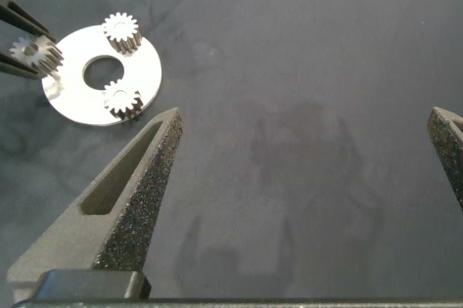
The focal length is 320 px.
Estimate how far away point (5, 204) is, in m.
0.341
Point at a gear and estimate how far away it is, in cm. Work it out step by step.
Pixel: (121, 30)
Edges: (116, 15), (129, 52)
Apparent span = √((129 - 116)² + (52 - 15)²) = 39 px
Real span ≈ 4.6 cm
Depth = focal length · real span / apparent span = 320 · 4.6 / 39 = 37.7 cm
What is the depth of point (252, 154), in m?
0.399
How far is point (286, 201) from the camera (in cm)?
38.7
